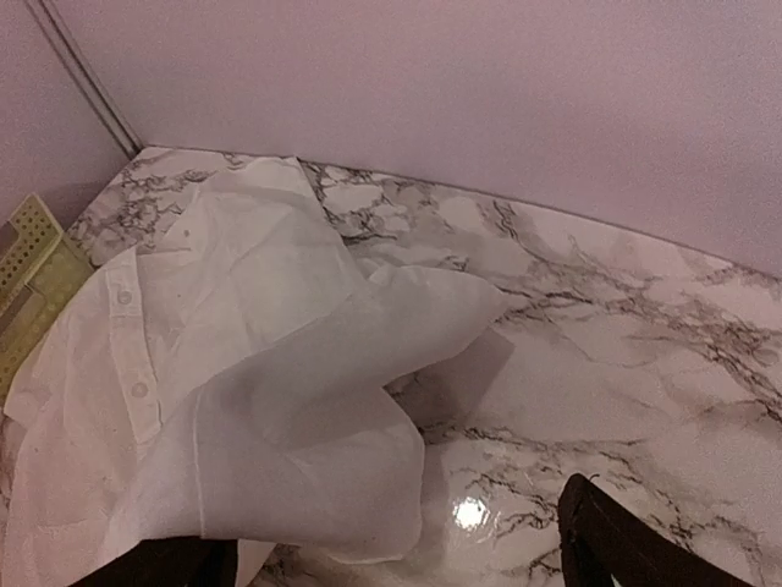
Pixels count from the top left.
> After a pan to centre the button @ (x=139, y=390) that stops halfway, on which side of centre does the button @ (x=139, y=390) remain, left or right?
left
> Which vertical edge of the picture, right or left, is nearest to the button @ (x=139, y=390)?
left
